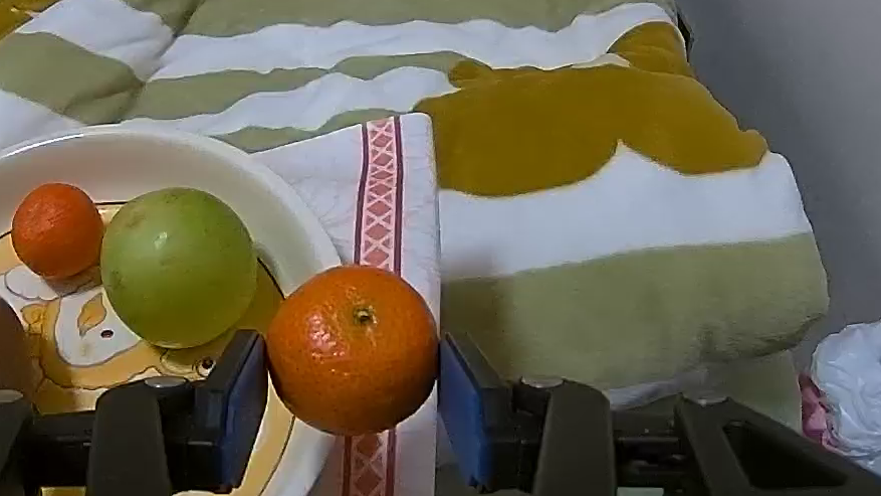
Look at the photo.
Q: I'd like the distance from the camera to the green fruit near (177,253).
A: Close to 9.1 inches.
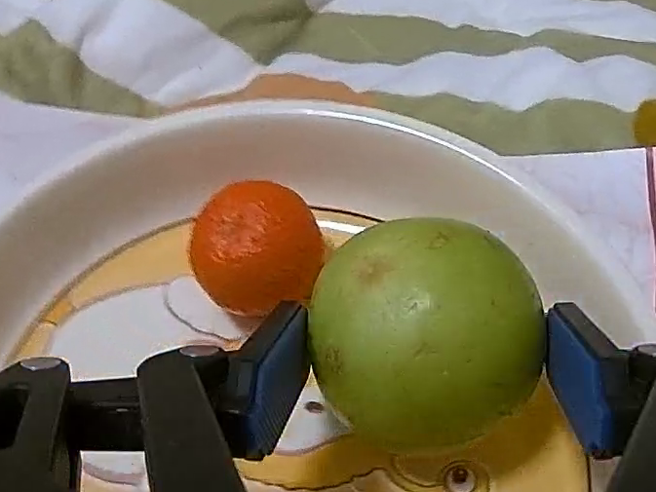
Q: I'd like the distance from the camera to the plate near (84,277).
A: Close to 7.9 inches.
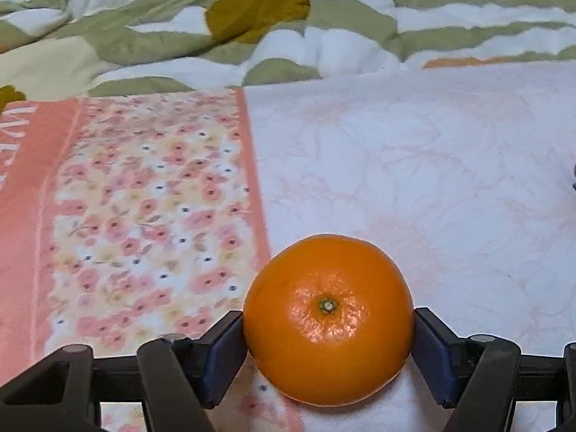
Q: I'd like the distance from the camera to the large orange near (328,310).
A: Close to 5.2 inches.
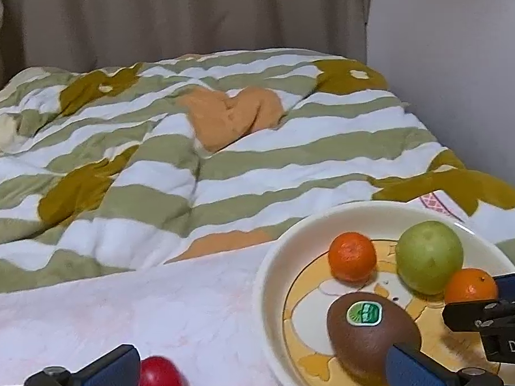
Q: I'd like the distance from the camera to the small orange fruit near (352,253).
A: Close to 11.8 inches.
